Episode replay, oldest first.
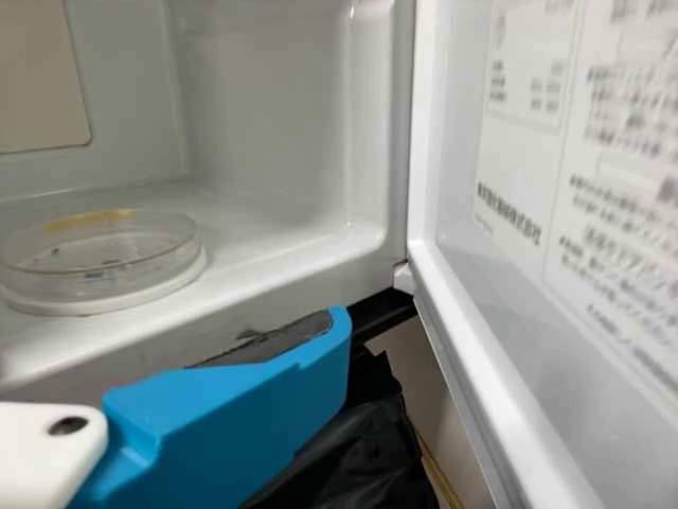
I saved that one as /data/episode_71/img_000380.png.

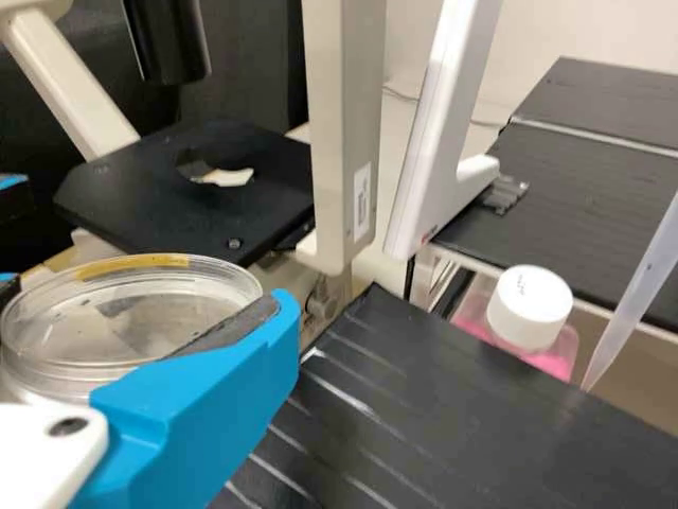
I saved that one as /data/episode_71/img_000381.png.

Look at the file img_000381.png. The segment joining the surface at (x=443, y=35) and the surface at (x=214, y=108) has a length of 639 mm.
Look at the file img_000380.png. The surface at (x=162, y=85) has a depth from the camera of 380 mm.
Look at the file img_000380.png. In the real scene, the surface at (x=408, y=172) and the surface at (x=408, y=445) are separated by 140 mm, point to point.
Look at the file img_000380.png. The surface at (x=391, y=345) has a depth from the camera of 265 mm.
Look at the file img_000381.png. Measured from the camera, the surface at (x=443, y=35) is 261 mm away.
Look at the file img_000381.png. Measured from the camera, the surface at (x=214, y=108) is 825 mm away.
